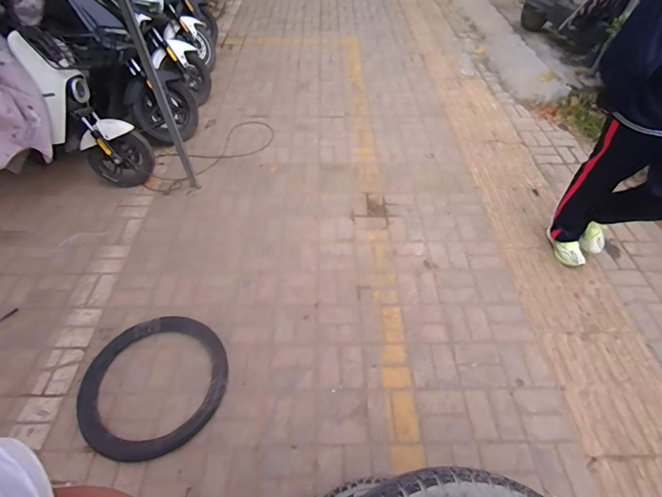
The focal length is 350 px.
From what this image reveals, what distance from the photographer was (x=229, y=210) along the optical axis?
1.96 m

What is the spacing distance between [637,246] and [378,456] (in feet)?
5.68

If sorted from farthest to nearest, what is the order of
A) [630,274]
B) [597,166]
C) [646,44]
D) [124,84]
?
1. [124,84]
2. [630,274]
3. [597,166]
4. [646,44]

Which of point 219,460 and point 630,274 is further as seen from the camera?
point 630,274

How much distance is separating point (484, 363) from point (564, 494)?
18.56 inches

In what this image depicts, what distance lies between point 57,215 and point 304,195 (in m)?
1.41

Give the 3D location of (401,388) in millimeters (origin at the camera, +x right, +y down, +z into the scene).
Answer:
(279, 556, 1393)

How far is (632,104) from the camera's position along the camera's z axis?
4.043ft

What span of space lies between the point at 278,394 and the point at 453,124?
7.026 ft

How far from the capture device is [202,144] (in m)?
2.35

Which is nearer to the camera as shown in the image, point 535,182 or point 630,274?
point 630,274

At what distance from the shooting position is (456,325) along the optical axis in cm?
158.1

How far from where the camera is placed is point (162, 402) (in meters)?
1.39

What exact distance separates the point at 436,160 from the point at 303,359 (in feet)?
5.04

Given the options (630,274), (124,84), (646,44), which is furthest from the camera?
(124,84)

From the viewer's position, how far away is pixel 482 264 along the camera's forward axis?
5.867ft

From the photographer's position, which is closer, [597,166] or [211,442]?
[211,442]

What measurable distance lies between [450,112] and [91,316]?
102.12 inches

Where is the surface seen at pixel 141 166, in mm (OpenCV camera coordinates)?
(-1146, -494, 2126)

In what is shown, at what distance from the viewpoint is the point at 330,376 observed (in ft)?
4.68

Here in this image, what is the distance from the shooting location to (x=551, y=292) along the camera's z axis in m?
1.67

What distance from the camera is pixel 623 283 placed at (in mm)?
1681

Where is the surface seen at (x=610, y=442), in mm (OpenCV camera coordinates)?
(1015, 704, 1273)
